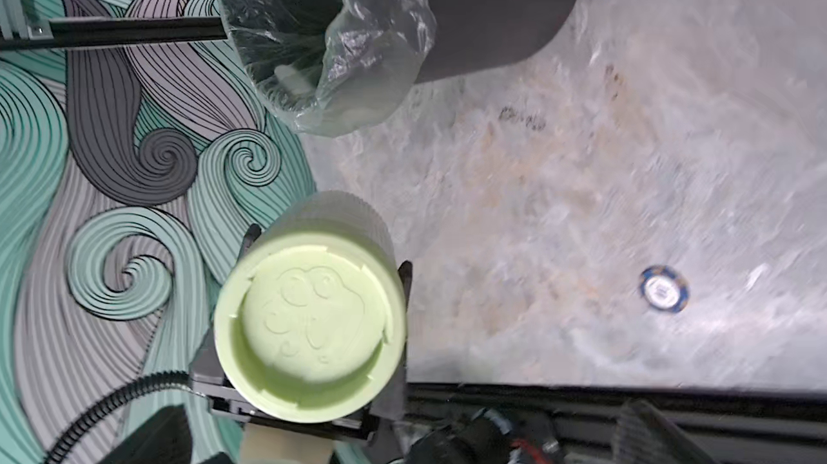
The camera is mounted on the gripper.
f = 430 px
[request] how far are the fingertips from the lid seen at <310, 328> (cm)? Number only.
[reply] 10.0
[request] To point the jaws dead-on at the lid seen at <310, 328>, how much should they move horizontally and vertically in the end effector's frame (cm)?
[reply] left 3.8, then down 4.9
